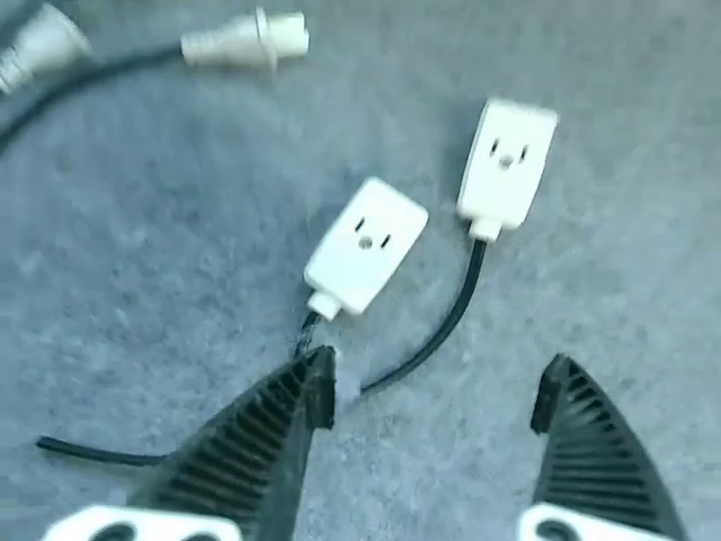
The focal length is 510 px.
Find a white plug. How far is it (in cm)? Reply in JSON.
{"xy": [379, 225], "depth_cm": 21.2}
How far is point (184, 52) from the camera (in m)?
0.24
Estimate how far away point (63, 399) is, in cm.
19.8
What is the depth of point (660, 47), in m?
0.28
